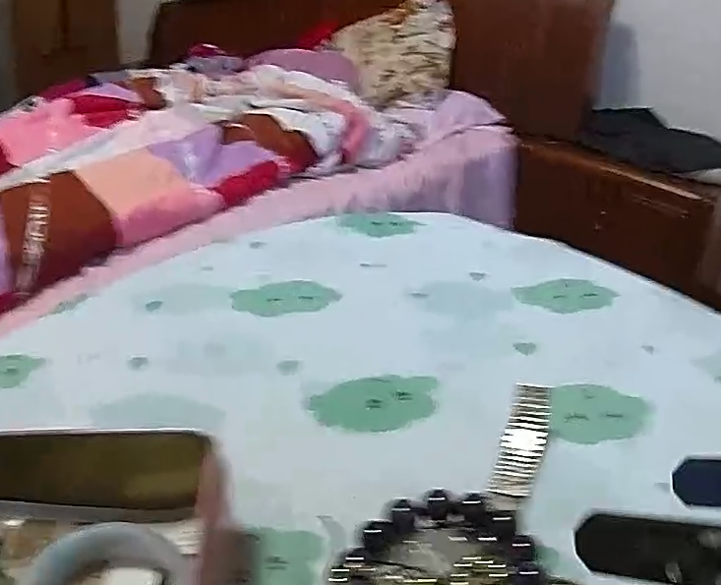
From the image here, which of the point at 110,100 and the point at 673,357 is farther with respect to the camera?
the point at 110,100

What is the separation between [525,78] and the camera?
1542mm

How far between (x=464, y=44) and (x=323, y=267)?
1.430 m

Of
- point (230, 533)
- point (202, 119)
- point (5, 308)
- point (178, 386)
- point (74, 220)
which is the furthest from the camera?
point (202, 119)

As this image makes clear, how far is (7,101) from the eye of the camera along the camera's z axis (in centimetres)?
275.1

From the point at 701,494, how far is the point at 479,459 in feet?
0.342

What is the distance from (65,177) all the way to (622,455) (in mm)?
917

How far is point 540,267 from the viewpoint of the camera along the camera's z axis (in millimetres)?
427

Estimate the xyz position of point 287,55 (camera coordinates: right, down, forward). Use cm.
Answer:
(-19.8, -65.8, 156.3)

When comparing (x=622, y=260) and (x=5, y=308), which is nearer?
(x=5, y=308)

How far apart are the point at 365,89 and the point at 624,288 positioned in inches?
51.14

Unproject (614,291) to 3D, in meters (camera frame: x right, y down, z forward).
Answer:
(0.174, -0.007, 0.396)

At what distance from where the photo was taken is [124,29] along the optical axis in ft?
10.237

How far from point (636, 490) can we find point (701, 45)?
1620 mm

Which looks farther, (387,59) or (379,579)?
(387,59)

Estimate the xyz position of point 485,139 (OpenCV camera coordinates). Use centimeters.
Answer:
(30.6, -40.1, 149.0)

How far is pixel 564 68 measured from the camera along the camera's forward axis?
1.480 meters

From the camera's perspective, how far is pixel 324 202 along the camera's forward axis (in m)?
1.112

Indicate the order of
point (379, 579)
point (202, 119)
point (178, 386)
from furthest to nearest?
point (202, 119), point (178, 386), point (379, 579)

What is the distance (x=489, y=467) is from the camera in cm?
25.5

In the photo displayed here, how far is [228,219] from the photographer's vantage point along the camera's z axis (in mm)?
1000

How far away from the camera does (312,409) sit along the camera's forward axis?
294 millimetres

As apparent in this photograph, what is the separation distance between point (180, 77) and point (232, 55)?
70.0cm
